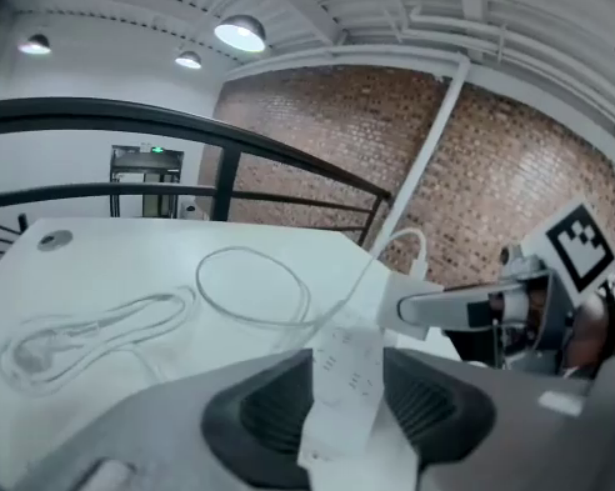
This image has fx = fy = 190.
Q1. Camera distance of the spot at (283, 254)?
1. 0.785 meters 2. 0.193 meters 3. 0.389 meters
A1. 3

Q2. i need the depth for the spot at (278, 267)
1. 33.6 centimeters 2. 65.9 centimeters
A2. 1

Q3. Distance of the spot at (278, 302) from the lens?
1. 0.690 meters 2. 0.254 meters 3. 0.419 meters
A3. 2

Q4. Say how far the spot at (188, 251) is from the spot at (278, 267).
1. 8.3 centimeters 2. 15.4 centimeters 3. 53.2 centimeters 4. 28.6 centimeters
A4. 2

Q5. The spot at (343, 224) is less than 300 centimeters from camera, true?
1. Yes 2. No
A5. 1

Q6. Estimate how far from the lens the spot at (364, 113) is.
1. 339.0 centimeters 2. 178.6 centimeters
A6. 2

